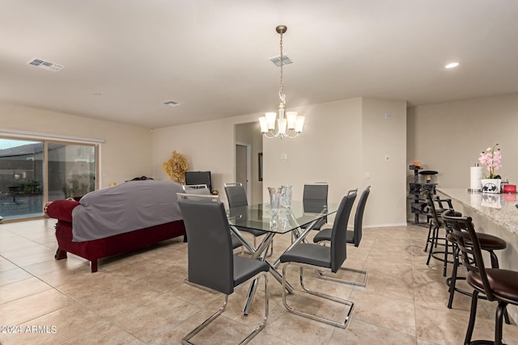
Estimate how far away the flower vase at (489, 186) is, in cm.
278.9
